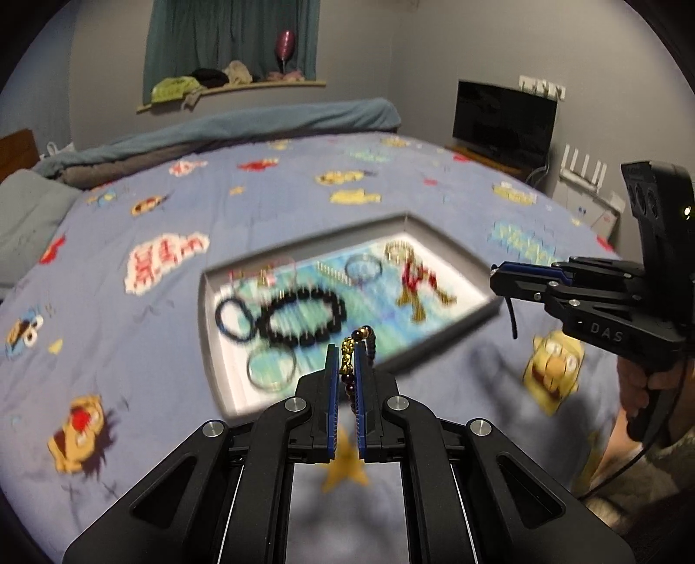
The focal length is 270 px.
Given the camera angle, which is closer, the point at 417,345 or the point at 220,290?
the point at 417,345

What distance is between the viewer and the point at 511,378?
209 millimetres

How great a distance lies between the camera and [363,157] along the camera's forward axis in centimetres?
75.0

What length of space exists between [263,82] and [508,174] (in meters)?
1.982

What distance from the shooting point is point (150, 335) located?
232 millimetres

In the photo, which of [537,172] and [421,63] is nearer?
[537,172]

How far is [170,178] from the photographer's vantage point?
63.3 centimetres

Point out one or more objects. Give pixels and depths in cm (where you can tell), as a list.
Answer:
- dark monitor (504, 123): 115.5 cm
- wall shelf (234, 88): 155.7 cm
- yellow star (345, 467): 16.0 cm
- blue bedspread (269, 208): 46.2 cm
- dark-red beaded bracelet (350, 345)

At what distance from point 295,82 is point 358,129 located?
129.4 cm

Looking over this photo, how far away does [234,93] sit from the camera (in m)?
1.586

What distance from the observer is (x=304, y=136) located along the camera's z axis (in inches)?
41.06

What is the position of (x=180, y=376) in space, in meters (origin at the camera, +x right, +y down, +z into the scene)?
(-0.155, 0.083, 0.202)

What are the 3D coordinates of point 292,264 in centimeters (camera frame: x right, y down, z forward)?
(-6.9, -2.8, 32.8)

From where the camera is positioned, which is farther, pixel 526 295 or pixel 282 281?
pixel 282 281

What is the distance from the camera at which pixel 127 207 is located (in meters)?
0.496

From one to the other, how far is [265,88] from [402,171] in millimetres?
1863

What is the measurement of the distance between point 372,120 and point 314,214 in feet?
3.207

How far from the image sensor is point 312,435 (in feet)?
0.230
